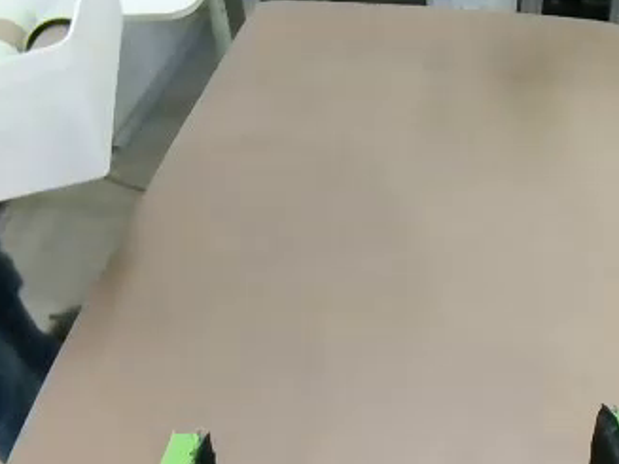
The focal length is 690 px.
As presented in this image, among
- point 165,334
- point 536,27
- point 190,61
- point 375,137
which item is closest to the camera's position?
point 165,334

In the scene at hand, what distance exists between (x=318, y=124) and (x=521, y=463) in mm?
497

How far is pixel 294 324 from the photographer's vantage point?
0.658 meters

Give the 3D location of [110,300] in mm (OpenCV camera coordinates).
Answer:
(-210, 72, 704)

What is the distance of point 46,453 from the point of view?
58.4 cm

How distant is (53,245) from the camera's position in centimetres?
204.6

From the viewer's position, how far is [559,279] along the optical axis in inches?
25.88

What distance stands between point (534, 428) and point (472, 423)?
0.055 m

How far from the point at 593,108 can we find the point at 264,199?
444 millimetres

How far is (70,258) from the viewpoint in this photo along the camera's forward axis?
2.001m

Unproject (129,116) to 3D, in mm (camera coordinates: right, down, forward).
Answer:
(-655, -419, 2417)

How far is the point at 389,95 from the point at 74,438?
0.578 m

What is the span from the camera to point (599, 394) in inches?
22.27

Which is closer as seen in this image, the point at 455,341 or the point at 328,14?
the point at 455,341

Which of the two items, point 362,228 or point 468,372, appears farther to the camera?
point 362,228

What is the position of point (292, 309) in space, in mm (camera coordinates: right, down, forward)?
(-17, 76, 672)

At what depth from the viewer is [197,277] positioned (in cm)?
71.2

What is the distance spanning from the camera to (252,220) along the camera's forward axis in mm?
761

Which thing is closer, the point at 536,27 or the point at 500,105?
the point at 500,105

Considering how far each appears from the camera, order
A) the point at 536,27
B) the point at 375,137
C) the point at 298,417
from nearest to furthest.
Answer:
the point at 298,417 → the point at 375,137 → the point at 536,27

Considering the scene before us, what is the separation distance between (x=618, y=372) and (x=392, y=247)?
263mm

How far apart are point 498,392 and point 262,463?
0.216m

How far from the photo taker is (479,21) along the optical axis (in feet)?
3.301
